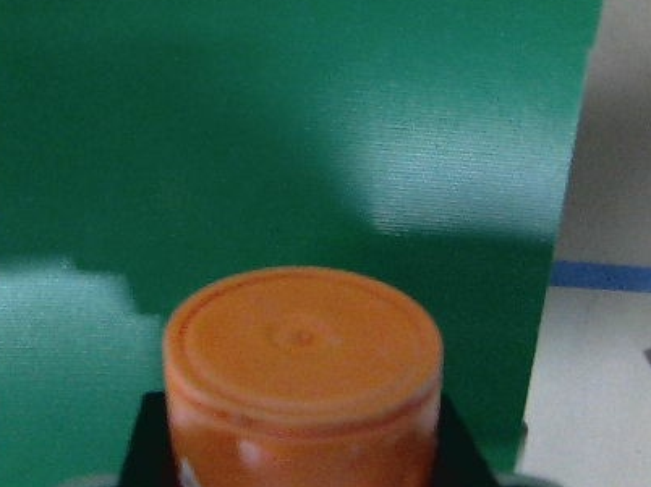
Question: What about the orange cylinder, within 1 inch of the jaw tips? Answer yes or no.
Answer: No

